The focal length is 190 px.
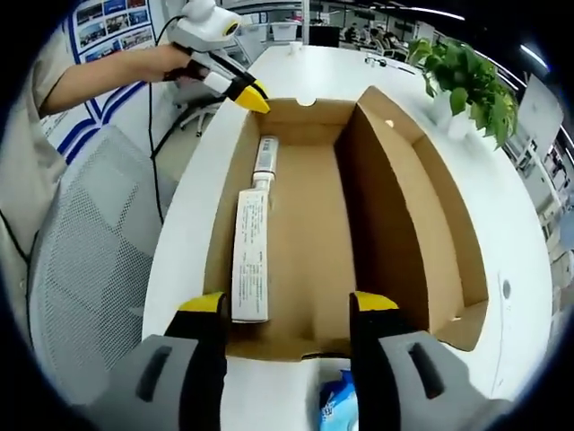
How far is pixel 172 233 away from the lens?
229mm

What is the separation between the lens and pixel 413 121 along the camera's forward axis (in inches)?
9.71

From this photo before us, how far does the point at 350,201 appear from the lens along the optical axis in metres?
0.242

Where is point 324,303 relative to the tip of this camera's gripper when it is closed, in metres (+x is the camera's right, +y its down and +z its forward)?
(0.026, 0.038, 0.049)

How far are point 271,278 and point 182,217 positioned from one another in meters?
0.156

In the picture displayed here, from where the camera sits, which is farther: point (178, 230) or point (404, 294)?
point (178, 230)

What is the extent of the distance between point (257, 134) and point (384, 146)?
18.2cm

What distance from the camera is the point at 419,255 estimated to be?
0.378ft

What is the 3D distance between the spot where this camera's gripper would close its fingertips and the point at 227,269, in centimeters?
6.7

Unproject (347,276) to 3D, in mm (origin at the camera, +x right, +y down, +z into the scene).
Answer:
(65, 70, 191)

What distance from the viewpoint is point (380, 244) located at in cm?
17.0

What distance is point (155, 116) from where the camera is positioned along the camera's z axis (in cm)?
132.4

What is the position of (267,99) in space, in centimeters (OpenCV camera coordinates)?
(-2.9, -16.2, 23.6)

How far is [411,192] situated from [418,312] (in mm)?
112

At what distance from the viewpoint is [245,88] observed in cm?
19.5

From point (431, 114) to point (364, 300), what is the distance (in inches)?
24.17

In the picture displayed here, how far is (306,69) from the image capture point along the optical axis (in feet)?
1.905

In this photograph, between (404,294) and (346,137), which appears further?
(346,137)

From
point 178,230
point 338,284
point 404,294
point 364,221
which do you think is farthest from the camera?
point 178,230

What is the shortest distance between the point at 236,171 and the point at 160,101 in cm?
194.0

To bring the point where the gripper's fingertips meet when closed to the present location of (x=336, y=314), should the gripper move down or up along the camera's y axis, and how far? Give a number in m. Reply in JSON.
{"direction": "down", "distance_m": 0.050}

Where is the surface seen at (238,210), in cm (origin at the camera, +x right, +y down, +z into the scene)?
(-4.5, -0.2, 16.8)

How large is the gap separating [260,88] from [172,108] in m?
1.996

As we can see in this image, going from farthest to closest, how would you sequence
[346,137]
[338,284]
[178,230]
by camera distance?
[346,137]
[178,230]
[338,284]

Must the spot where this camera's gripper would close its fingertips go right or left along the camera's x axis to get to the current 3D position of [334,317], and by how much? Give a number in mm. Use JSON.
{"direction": "right", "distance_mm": 36}

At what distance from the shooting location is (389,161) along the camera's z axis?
0.164 metres

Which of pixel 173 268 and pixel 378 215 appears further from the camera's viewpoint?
pixel 173 268
